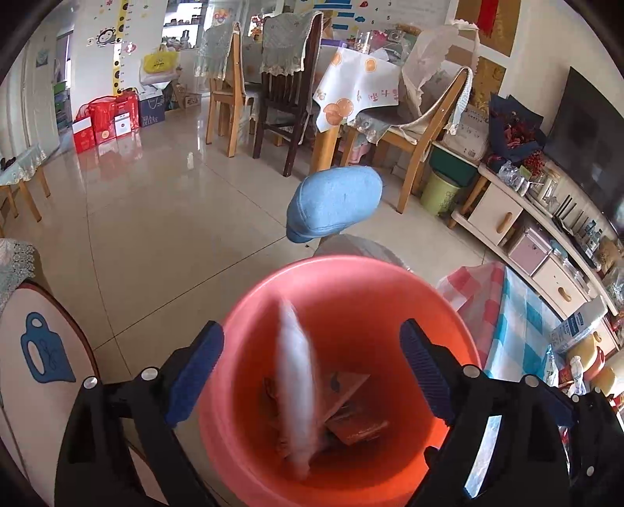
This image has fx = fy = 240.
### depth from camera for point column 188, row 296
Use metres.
Roughly 0.712 m

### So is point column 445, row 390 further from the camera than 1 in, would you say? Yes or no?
Yes

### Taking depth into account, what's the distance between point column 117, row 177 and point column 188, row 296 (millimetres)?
Roughly 1176 mm

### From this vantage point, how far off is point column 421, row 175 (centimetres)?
Roughly 140.6 cm

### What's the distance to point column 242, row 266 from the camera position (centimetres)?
Roughly 84.5 cm

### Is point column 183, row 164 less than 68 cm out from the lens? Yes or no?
No

